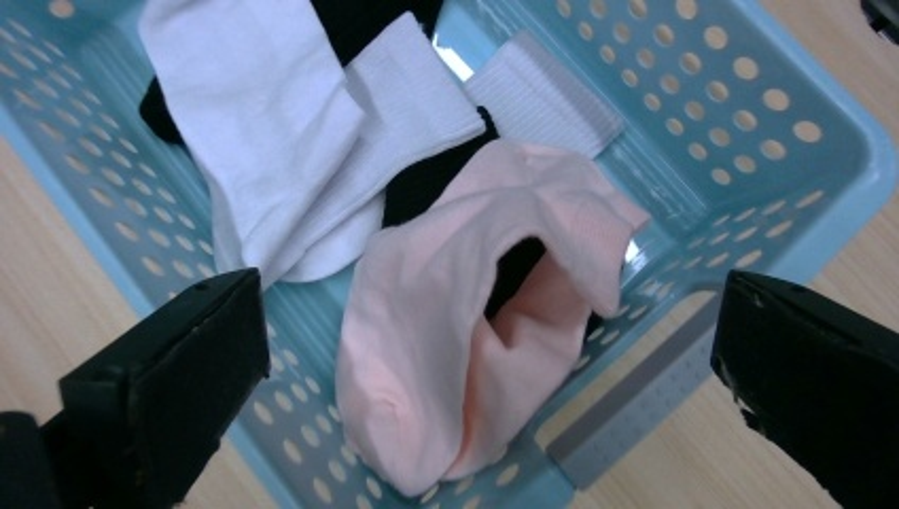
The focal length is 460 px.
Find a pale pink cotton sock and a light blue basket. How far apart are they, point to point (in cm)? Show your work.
Pale pink cotton sock: pixel (403, 397), depth ≈ 17.0 cm
Light blue basket: pixel (753, 158), depth ≈ 18.1 cm
Offset across the image ≈ 16.4 cm
Depth offset = 18.1 - 17.0 = 1.1 cm
Distance = √(offset across the image² + depth offset²) = √(16.4² + 1.1²) = 16.4 cm
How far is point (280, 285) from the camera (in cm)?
21.1
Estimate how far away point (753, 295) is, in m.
0.076
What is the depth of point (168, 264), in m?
0.158
